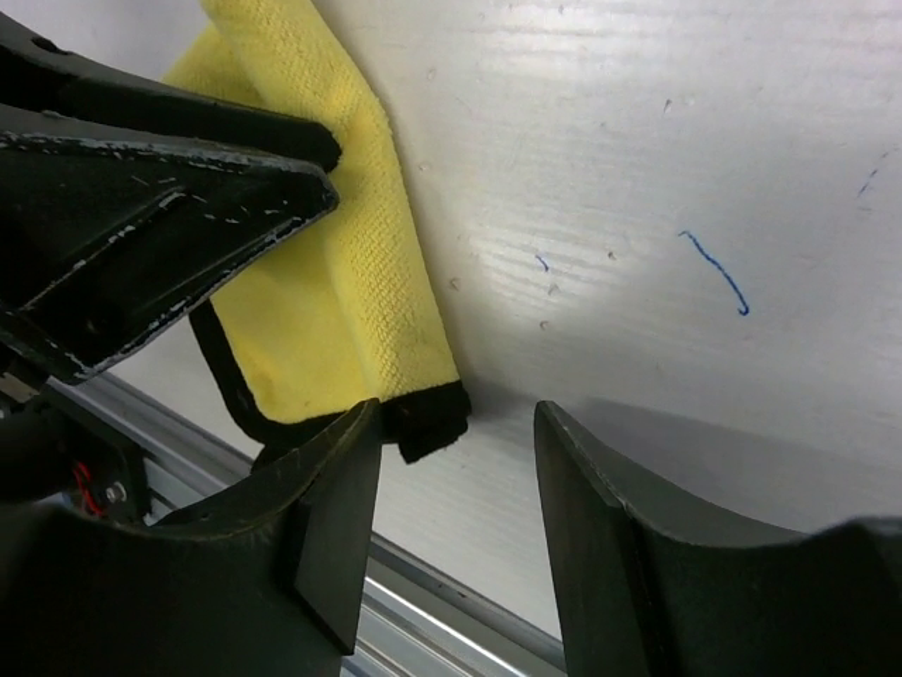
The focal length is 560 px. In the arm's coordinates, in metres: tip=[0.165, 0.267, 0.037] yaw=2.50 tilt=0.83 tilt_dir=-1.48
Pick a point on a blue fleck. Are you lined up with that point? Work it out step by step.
Blue fleck: pixel (743, 309)
Going straight down, the gripper lands at: (510, 384)
Error right in the image ≈ 0.061 m
Error up in the image ≈ 0.032 m
Image right, in the arm's axes = (cos(yaw), sin(yaw)) = (cos(2.50), sin(2.50)) = (-0.801, 0.598)
Image up, in the arm's axes = (-sin(yaw), cos(yaw)) = (-0.598, -0.801)
Move = error right × image right + error up × image up = 0.061 × (-0.801, 0.598) + 0.032 × (-0.598, -0.801) = (-0.068, 0.011) m
Goal = tip + move = (0.165, 0.267) + (-0.068, 0.011) = (0.097, 0.278) m
Distance to move = √((-0.068)² + 0.011²) = 0.069 m
Lined up (within 0.02 m)? 0.069 ≥ 0.02, so no
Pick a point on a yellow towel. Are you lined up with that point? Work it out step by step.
Yellow towel: pixel (330, 323)
Going straight down, the gripper lands at: (510, 384)
Error right in the image ≈ -0.062 m
Error up in the image ≈ 0.013 m
Image right, in the arm's axes = (cos(yaw), sin(yaw)) = (cos(2.50), sin(2.50)) = (-0.801, 0.598)
Image up, in the arm's axes = (-sin(yaw), cos(yaw)) = (-0.598, -0.801)
Move = error right × image right + error up × image up = -0.062 × (-0.801, 0.598) + 0.013 × (-0.598, -0.801) = (0.042, -0.047) m
Goal = tip + move = (0.165, 0.267) + (0.042, -0.047) = (0.207, 0.220) m
Distance to move = √(0.042² + (-0.047)²) = 0.063 m
Lined up (within 0.02 m)? 0.063 ≥ 0.02, so no
